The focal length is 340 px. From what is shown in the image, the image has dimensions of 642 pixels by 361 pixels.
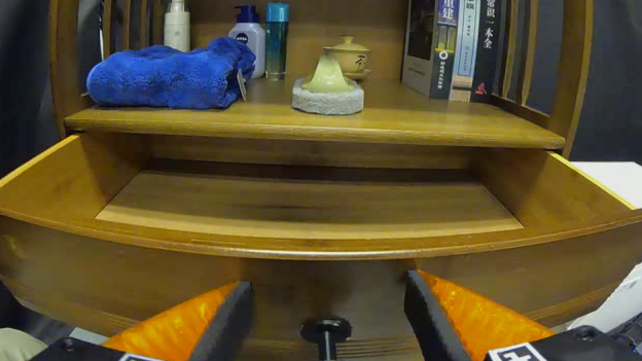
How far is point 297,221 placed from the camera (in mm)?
336

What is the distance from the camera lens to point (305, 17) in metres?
0.52

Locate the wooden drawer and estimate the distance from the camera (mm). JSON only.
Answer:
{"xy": [315, 218], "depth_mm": 341}

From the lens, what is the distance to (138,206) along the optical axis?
0.33 meters

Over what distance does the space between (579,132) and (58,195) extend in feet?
4.22

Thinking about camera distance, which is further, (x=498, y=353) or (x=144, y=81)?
(x=144, y=81)

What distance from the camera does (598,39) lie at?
0.70 meters

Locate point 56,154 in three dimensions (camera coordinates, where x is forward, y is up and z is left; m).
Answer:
(0.238, 0.019, 0.243)

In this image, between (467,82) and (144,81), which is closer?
(144,81)

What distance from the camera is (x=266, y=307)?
147mm

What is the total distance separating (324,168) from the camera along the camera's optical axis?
1.462ft

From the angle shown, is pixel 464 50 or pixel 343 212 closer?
pixel 343 212

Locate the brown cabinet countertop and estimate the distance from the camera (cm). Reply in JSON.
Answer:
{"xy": [407, 120], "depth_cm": 30.6}

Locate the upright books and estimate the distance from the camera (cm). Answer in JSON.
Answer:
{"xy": [446, 28], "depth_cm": 38.0}

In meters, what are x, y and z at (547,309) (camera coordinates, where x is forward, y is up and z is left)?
(0.169, -0.102, -0.148)

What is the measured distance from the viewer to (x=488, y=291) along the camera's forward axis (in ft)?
0.50

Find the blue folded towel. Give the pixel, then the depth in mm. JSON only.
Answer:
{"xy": [166, 76], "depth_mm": 275}

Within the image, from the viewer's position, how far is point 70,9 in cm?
21.9

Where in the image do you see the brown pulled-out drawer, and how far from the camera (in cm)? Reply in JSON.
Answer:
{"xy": [88, 259], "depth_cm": 13.4}

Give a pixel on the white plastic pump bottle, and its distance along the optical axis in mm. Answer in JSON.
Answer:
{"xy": [177, 19], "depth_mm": 430}

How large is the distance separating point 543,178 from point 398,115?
0.569 feet

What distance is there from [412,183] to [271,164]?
0.19 m

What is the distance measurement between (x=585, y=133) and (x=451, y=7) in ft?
2.85
